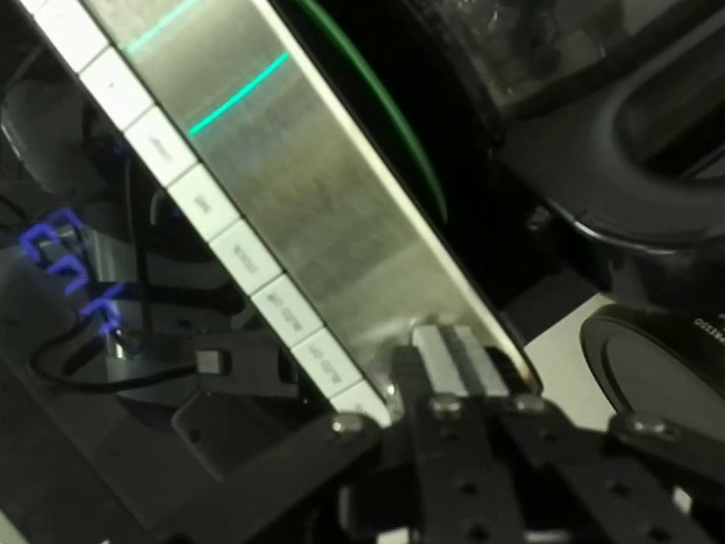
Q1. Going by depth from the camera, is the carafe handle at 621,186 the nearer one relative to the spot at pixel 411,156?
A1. yep

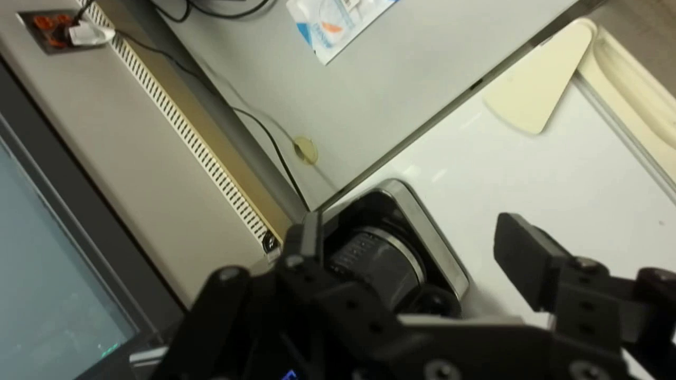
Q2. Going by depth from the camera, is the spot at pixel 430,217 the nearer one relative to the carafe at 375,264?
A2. nope

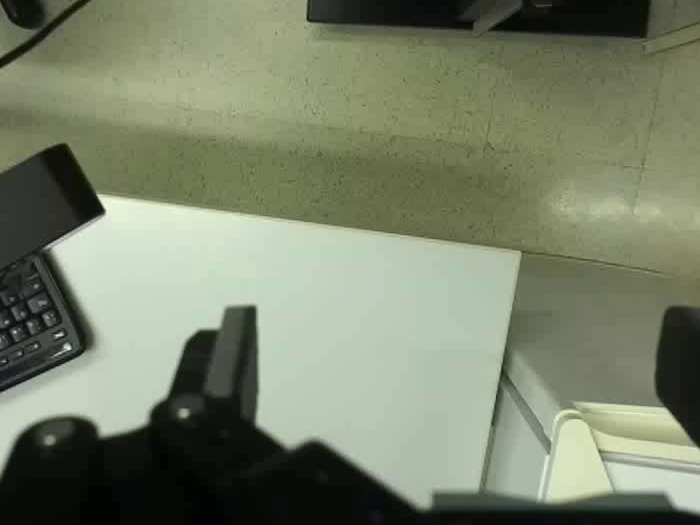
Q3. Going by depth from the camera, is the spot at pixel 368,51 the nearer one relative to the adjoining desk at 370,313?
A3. nope

